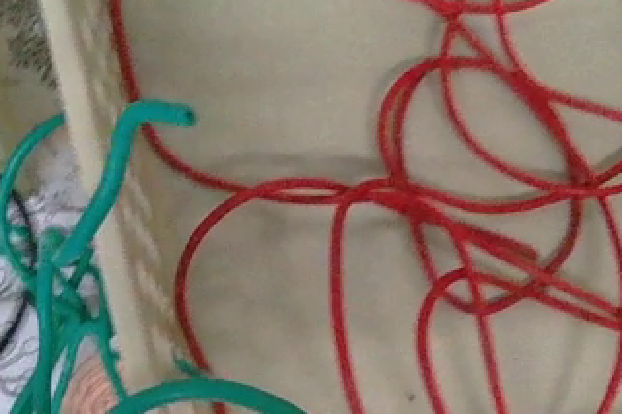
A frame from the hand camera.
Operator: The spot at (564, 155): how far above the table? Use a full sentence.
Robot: Measured up from the table, the spot at (564, 155) is at 0.0 cm.
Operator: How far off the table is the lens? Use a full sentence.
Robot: The camera is 23.5 cm above the table.
